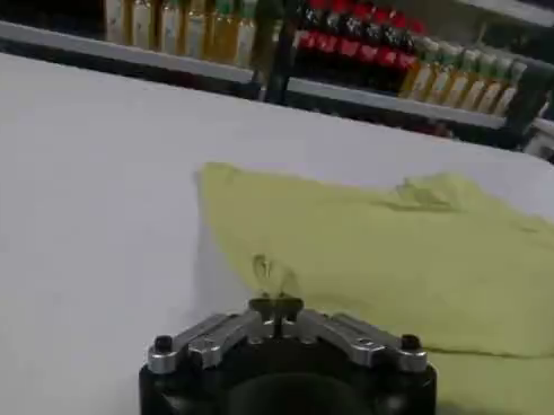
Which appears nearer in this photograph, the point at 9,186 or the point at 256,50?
the point at 9,186

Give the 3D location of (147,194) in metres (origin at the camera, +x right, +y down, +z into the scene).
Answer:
(-0.126, -0.013, 0.354)

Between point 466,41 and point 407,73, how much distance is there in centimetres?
53.4

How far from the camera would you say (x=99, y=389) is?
19.3cm

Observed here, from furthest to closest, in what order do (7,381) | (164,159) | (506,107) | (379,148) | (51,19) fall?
(506,107) > (51,19) > (379,148) > (164,159) > (7,381)

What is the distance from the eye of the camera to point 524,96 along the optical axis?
4.587 feet

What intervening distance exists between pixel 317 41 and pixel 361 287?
1015 millimetres

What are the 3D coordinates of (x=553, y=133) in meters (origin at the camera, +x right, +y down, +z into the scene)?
(0.896, -0.240, 1.268)

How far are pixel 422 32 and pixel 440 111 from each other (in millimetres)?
286

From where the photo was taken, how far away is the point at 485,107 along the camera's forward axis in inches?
55.94

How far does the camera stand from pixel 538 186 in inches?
28.03

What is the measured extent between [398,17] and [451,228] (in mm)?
1002

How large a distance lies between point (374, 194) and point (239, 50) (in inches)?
31.75

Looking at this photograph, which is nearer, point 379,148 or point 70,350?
point 70,350

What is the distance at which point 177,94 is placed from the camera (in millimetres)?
614

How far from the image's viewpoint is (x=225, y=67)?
109.6 centimetres

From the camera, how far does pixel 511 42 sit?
4.907ft

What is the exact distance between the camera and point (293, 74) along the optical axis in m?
1.186

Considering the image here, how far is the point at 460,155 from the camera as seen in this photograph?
73.9 centimetres

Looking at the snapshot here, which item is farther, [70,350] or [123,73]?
[123,73]

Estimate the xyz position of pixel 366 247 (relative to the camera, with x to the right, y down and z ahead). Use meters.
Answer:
(0.087, 0.040, 0.374)

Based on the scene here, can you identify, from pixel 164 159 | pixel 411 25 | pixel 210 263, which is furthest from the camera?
pixel 411 25

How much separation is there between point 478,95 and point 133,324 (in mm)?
1488
